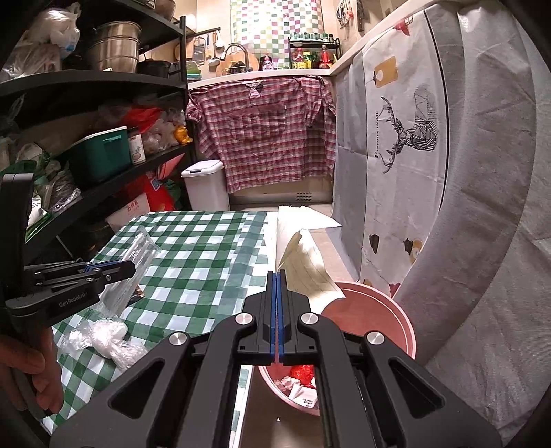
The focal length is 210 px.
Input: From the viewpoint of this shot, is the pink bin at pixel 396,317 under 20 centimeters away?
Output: No
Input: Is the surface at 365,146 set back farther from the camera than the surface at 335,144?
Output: No
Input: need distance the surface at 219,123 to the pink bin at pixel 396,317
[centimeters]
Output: Around 117.7 centimeters, point to point.
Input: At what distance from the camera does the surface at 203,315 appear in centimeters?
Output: 28.5 centimeters or so.
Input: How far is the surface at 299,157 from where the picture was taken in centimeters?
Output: Around 113.0 centimeters.
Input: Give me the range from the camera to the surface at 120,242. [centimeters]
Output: Approximately 47.9 centimeters.
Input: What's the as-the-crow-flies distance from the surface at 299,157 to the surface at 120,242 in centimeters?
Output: Best guess: 96.4 centimeters.
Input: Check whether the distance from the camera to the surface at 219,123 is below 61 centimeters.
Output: No
